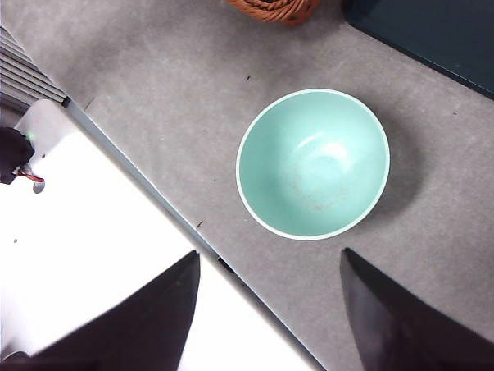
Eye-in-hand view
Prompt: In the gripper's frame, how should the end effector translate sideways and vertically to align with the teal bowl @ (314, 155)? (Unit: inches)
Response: Shift 1.6 in to the right and 1.4 in down.

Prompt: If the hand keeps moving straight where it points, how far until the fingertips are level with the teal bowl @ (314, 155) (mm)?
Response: 216 mm forward.

